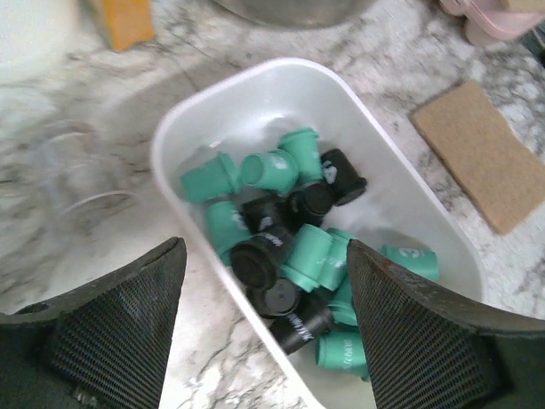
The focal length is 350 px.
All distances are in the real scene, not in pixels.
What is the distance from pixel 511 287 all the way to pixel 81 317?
372mm

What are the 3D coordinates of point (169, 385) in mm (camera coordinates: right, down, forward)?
(-72, 126, 241)

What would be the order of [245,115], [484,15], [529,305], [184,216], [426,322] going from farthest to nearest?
1. [484,15]
2. [529,305]
3. [245,115]
4. [184,216]
5. [426,322]

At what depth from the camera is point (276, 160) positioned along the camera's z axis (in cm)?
25.6

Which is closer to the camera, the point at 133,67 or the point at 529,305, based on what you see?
the point at 133,67

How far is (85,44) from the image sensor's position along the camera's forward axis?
300 mm

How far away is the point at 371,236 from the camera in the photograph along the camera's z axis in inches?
11.99

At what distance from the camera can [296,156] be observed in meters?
0.283

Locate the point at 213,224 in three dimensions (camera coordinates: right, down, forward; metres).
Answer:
(-0.043, 0.015, 0.256)

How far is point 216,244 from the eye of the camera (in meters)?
0.254

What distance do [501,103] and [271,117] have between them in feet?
0.899

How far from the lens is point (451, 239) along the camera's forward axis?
246 millimetres

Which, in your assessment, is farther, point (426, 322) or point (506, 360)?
point (426, 322)

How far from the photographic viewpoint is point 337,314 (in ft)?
0.819

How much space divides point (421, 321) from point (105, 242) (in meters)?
0.240

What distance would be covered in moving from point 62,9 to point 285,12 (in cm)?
17.8

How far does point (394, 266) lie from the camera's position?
11.2 cm

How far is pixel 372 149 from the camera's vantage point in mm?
266

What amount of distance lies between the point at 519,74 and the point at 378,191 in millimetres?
286

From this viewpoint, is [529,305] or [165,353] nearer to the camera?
[165,353]

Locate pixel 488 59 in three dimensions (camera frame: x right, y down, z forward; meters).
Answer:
(0.255, -0.172, 0.409)

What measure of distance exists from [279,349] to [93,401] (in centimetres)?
13.1

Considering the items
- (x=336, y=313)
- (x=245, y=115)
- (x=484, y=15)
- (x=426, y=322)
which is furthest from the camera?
(x=484, y=15)
